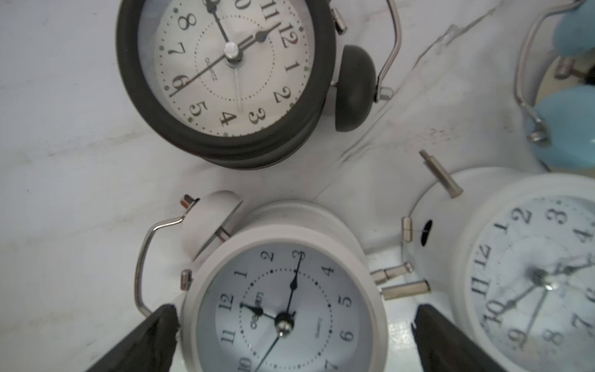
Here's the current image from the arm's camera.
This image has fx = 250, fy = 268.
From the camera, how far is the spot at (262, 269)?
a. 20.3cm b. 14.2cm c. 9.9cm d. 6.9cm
c.
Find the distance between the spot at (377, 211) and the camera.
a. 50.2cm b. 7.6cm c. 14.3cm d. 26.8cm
c.
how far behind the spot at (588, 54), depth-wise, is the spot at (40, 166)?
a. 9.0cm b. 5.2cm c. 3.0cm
c.
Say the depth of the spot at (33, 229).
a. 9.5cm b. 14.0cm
b.
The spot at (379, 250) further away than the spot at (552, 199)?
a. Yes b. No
a.
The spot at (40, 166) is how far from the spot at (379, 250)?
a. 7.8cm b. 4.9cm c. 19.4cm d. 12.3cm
c.
